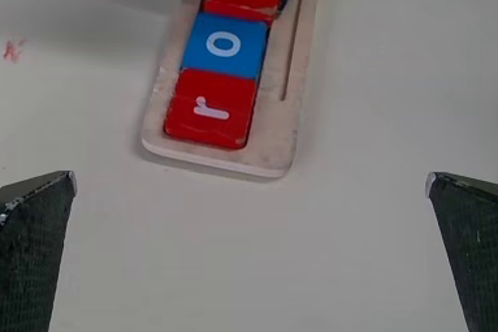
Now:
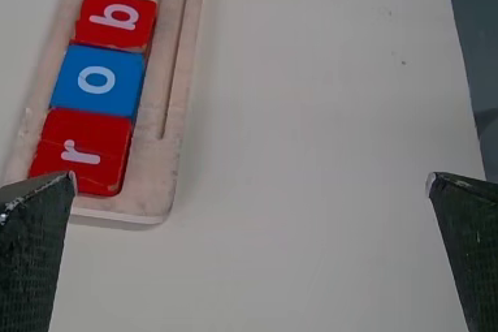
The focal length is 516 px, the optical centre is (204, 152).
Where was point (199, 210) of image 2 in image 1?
[317, 168]
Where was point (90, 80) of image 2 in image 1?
[218, 44]
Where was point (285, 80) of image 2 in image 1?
[401, 51]
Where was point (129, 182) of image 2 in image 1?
[254, 138]
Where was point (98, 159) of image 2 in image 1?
[226, 115]
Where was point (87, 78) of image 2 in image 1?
[215, 42]
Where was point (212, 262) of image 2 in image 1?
[329, 216]
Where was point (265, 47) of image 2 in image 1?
[382, 20]
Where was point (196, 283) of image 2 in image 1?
[314, 233]
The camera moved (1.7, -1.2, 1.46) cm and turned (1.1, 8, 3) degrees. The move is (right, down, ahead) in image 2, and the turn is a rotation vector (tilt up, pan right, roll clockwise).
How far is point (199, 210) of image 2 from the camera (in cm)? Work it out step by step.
In image 1: (317, 168)
Lens distortion: small
Corrected for the turn = (317, 168) rotated by (-1.1, -8, -3) degrees = (244, 174)
Disparity in x = 244 − 199 = 45 px
Pixels from centre = 244 − 204 = 40 px
Depth = (focal length × move right − pixels from centre × move ahead) / disparity = (516 × 1.7 − 40 × 1.46) / 45 = (877.2 − 58.4) / 45 = 818.8 / 45 = 18.2 cm
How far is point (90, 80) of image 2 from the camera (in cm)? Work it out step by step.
In image 1: (218, 44)
Lens distortion: small
Corrected for the turn = (218, 44) rotated by (-1.1, -8, -3) degrees = (140, 55)
Disparity in x = 140 − 90 = 50 px
Pixels from centre = 140 − 204 = -64 px
Depth = (focal length × move right − pixels from centre × move ahead) / disparity = (516 × 1.7 − (-64) × 1.46) / 50 = (877.2 − (-93.44)) / 50 = 970.64 / 50 = 19.4 cm
